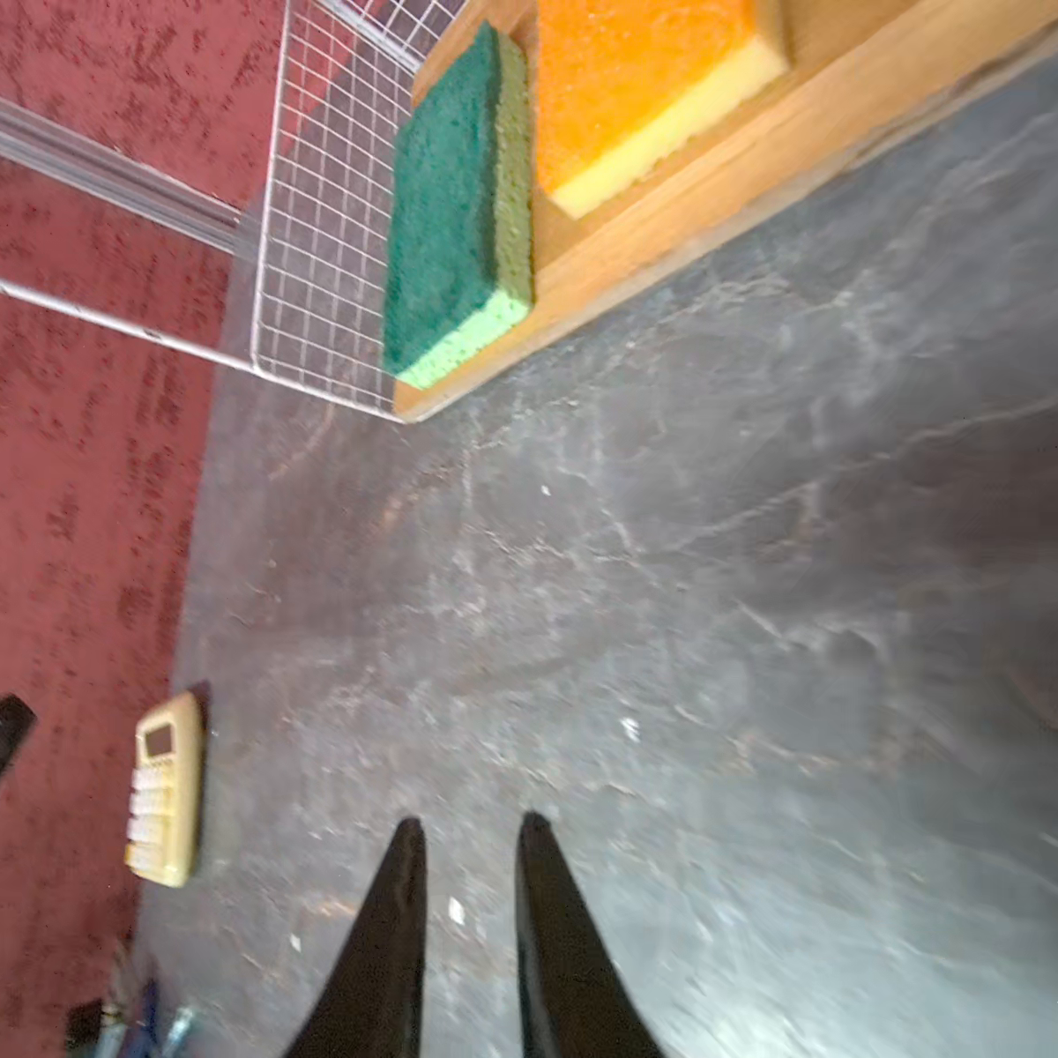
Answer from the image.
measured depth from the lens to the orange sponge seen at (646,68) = 15.8 cm
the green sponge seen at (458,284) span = 12.1 cm
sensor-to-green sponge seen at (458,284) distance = 21.6 cm
